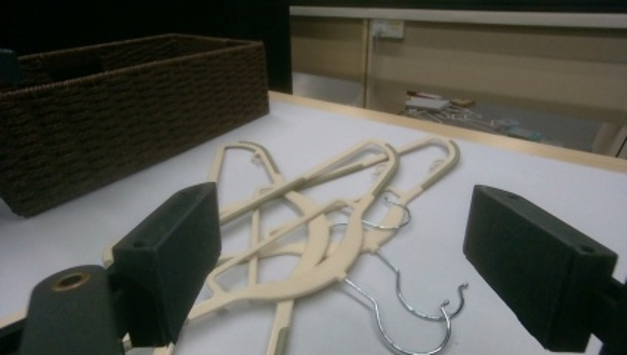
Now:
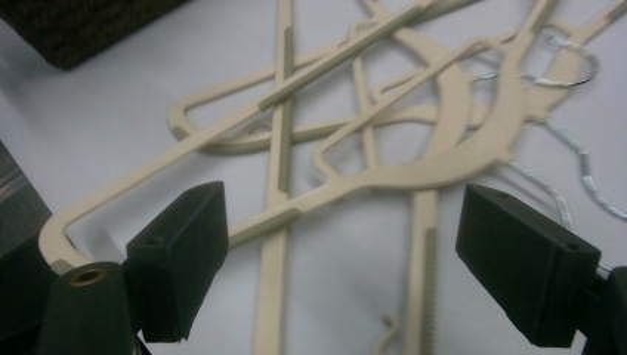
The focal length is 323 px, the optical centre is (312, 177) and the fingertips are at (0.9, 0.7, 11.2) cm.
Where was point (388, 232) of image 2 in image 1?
[256, 335]
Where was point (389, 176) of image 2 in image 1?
[260, 291]
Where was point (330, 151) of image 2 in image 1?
[222, 275]
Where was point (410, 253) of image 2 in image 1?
[266, 349]
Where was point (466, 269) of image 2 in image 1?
out of view
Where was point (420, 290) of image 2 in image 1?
out of view
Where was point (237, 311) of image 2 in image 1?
out of view
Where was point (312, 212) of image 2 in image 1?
[199, 319]
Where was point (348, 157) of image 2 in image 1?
[237, 281]
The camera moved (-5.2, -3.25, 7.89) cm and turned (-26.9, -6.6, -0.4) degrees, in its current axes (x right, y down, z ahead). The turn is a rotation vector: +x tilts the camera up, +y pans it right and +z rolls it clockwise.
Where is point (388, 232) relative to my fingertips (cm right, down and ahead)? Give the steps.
In image 1: (256, 335)
Lens distortion: small
Corrected for the turn = (256, 335) rotated by (26.9, 6.6, 0.4) degrees = (298, 171)
Disparity in x = 298 - 388 = -90 px
Pixels from centre = 298 - 312 = -14 px
Depth = (focal length * move right - pixels from centre * move ahead) / disparity = (323 * (-5.2) - (-14) * 7.89) / (-90) = (-1679.6 - (-110.46)) / (-90) = -1569.14 / (-90) = 17.4 cm
Right of the camera = (x - centre x) * depth / focal length = (388 - 312) * 17.4 / 323 = 4.1 cm
Down from the camera = (y - centre y) * depth / focal length = (232 - 177) * 17.4 / 323 = 3.0 cm
From the fingertips = (right, down, depth) - fingertips = (4.1, 3.0, 17.4) - (0.9, 0.7, 11.2) = (3.2, 2.3, 6.2) cm
Between the fingers? no
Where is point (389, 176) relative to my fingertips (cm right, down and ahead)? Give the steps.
In image 1: (260, 291)
Lens distortion: small
Corrected for the turn = (260, 291) rotated by (26.9, 6.6, 0.4) degrees = (300, 134)
Disparity in x = 300 - 389 = -89 px
Pixels from centre = 300 - 312 = -12 px
Depth = (focal length * move right - pixels from centre * move ahead) / disparity = (323 * (-5.2) - (-12) * 7.89) / (-89) = (-1679.6 - (-94.68)) / (-89) = -1584.92 / (-89) = 17.8 cm
Right of the camera = (x - centre x) * depth / focal length = (389 - 312) * 17.8 / 323 = 4.2 cm
Down from the camera = (y - centre y) * depth / focal length = (176 - 177) * 17.8 / 323 = -0.1 cm
From the fingertips = (right, down, depth) - fingertips = (4.2, -0.1, 17.8) - (0.9, 0.7, 11.2) = (3.3, -0.8, 6.6) cm
Between the fingers? no
